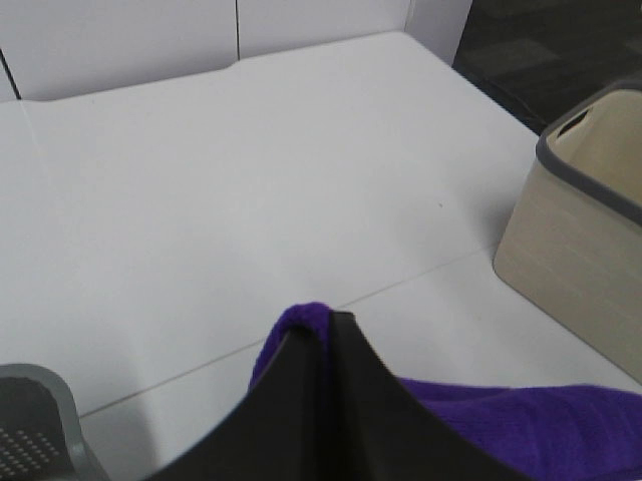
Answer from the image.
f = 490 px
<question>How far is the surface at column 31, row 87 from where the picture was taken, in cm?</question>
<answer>Seen from the camera, the surface at column 31, row 87 lies at a depth of 76.6 cm.</answer>
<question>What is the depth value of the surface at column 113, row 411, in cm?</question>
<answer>The distance from the camera to the surface at column 113, row 411 is 46.9 cm.</answer>
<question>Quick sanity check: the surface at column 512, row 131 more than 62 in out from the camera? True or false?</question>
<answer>false</answer>
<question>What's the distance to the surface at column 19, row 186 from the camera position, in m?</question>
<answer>The distance between the lens and the surface at column 19, row 186 is 0.652 m.</answer>
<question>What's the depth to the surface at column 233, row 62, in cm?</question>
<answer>The camera is separated from the surface at column 233, row 62 by 90.0 cm.</answer>
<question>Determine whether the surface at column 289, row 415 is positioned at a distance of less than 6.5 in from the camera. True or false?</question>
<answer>true</answer>
